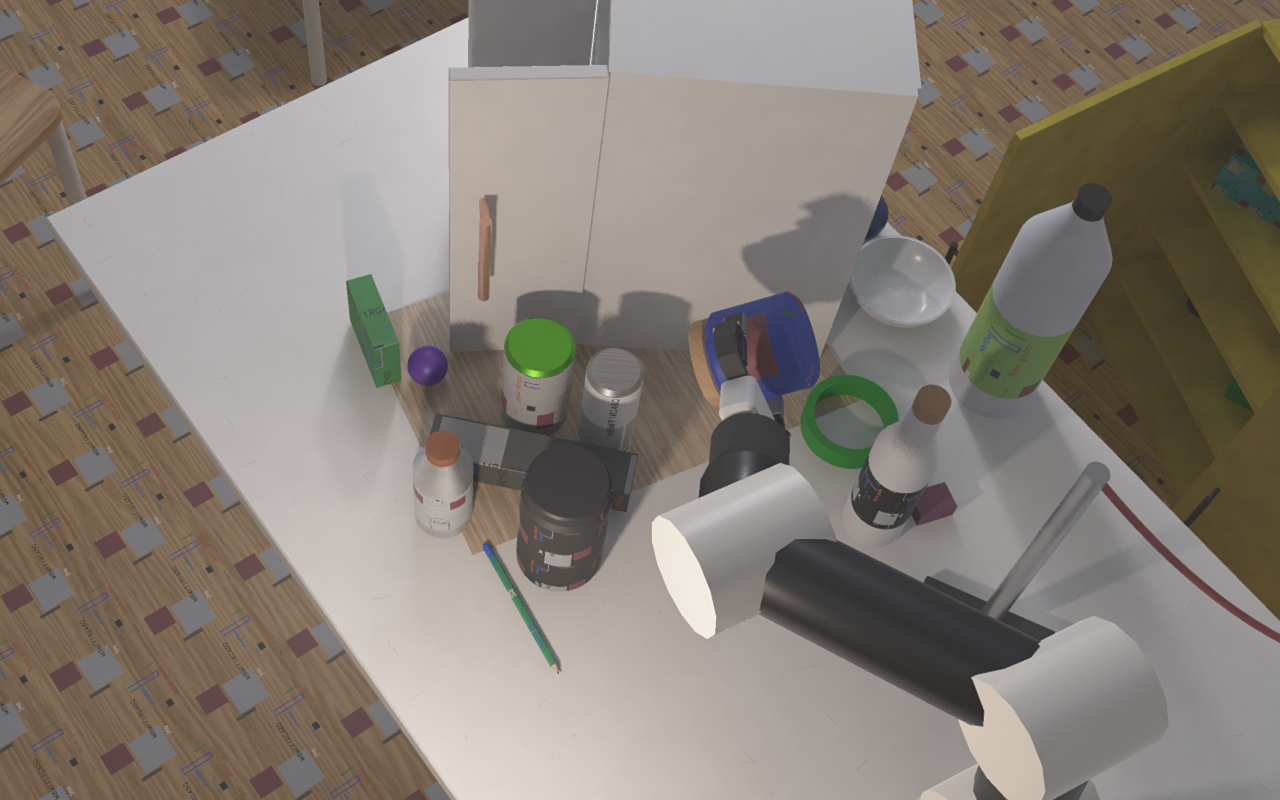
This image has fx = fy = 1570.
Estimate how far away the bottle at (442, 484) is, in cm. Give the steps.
Physical size ≈ 5.2 cm
Opposite edges: (413, 484), (472, 484)
Size in the image = 472 - 413 = 59 px
Depth = focal length × physical size / size in the image = 1570 × 5.2 / 59 = 138.4 cm
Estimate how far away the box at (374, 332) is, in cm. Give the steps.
Physical size ≈ 10.8 cm
Opposite edges: (353, 279), (394, 382)
Size in the image = √((394 - 353)² + (382 - 279)²) = 111 px
Depth = focal length × physical size / size in the image = 1570 × 10.8 / 111 = 152.8 cm
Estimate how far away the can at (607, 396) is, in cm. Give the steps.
Physical size ≈ 5.2 cm
Opposite edges: (583, 391), (638, 403)
Size in the image = √((638 - 583)² + (403 - 391)²) = 56 px
Depth = focal length × physical size / size in the image = 1570 × 5.2 / 56 = 145.8 cm
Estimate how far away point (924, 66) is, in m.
3.104
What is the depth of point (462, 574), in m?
1.462
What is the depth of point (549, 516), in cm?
133.5
